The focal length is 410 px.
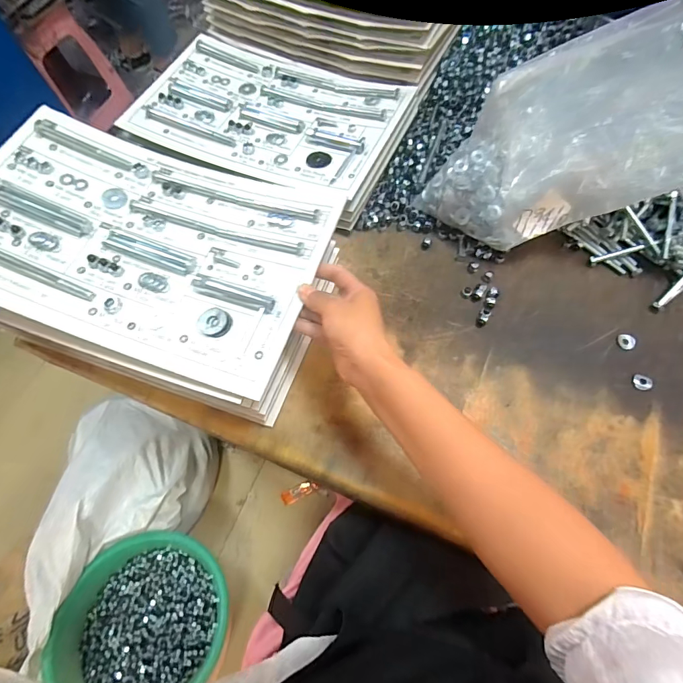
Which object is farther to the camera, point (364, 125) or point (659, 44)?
point (364, 125)

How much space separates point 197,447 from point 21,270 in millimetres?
729

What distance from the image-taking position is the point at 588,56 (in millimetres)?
471

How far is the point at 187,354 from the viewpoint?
40.6 centimetres

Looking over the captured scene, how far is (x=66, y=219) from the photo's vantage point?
1.500 feet

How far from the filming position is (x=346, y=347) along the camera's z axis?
1.144 ft

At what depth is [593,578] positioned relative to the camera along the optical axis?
25.6 cm

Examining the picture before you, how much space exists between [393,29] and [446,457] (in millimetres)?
610

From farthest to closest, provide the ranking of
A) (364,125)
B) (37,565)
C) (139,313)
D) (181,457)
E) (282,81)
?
(181,457), (37,565), (282,81), (364,125), (139,313)

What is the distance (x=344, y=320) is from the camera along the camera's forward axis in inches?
13.98

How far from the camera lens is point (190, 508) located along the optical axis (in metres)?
1.04

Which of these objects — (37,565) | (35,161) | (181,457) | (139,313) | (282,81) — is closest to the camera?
(139,313)

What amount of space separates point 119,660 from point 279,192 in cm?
101.6

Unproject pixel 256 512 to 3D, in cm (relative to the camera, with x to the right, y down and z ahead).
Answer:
(-23.0, 46.3, 111.7)

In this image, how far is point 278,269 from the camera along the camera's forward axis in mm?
430

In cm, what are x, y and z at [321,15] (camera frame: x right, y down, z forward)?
(-3.1, -49.5, 62.8)

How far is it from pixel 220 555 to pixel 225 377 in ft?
2.88

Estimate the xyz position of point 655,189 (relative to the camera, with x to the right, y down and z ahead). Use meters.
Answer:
(0.383, -0.185, 0.503)

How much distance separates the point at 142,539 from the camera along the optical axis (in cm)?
97.6

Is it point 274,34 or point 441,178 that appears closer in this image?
point 441,178

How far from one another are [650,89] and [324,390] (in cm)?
48.2

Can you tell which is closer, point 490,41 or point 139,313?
point 139,313
